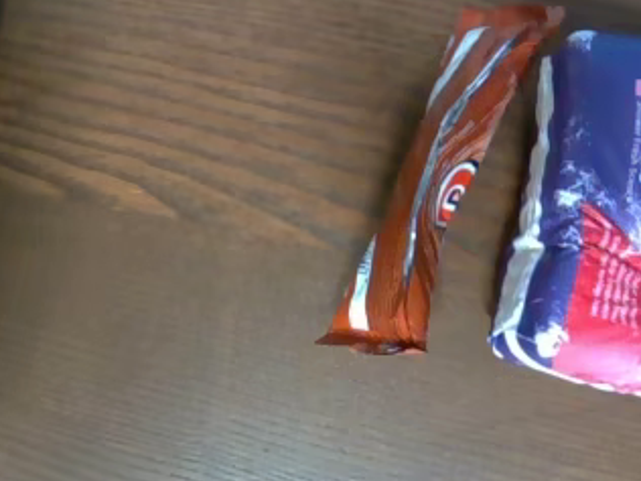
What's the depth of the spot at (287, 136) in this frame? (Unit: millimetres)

It's 330 mm away.

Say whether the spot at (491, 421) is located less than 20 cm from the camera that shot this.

No.

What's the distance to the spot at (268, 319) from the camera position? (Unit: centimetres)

It's about 31.6 cm away.

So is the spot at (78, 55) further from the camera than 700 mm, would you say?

No.

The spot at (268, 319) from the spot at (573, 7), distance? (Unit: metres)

The distance is about 0.209 m.

